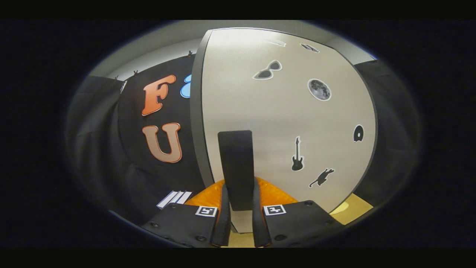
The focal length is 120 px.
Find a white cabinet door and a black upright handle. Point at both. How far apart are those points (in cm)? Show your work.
White cabinet door: at (282, 123), depth ≈ 14.2 cm
Black upright handle: at (235, 156), depth ≈ 10.7 cm
Gap in the image plane ≈ 6.9 cm
Depth gap = 14.2 - 10.7 = 3.5 cm
Straight-line distance = sqrt(gap in the image plane^2 + depth gap^2) = sqrt(6.9^2 + 3.5^2) = 7.7 cm
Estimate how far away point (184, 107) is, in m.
0.67
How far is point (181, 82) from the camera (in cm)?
68.2
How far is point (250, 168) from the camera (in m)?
0.11
